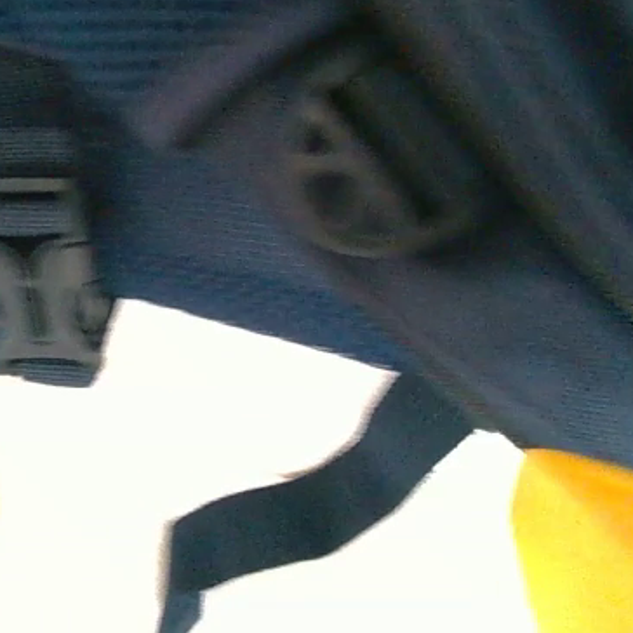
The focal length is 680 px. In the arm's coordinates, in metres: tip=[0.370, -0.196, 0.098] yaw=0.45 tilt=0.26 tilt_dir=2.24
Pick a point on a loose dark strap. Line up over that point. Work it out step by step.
Loose dark strap: at (327, 506)
Where the gripper would land: (277, 342)
Gap right in the picture ≈ 0.014 m
Gap up in the picture ≈ -0.043 m
Picture right, in the arm's axes = (cos(yaw), sin(yaw)) = (cos(0.45), sin(0.45)) = (0.900, 0.435)
Picture up, in the arm's axes = (-sin(yaw), cos(yaw)) = (-0.435, 0.900)
Move = gap right · picture right + gap up · picture up = 0.014 · (0.900, 0.435) + (-0.043) · (-0.435, 0.900) = (0.031, -0.033) m
New position = tip + move = (0.370, -0.196) + (0.031, -0.033) = (0.401, -0.229) m
Length of the move = √(0.031² + (-0.033)²) = 0.045 m
Lined up before moving (within 0.02 m)? 0.045 ≥ 0.02, so no
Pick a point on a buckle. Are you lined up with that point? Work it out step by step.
Buckle: at (42, 294)
Where the gripper would land: (277, 342)
Gap right in the picture ≈ -0.048 m
Gap up in the picture ≈ 0.020 m
Picture right, in the arm's axes = (cos(yaw), sin(yaw)) = (cos(0.45), sin(0.45)) = (0.900, 0.435)
Picture up, in the arm's axes = (-sin(yaw), cos(yaw)) = (-0.435, 0.900)
Move = gap right · picture right + gap up · picture up = -0.048 · (0.900, 0.435) + 0.020 · (-0.435, 0.900) = (-0.052, -0.003) m
New position = tip + move = (0.370, -0.196) + (-0.052, -0.003) = (0.318, -0.199) m
Length of the move = √((-0.052)² + (-0.003)²) = 0.052 m
Lined up (within 0.02 m)? 0.052 ≥ 0.02, so no
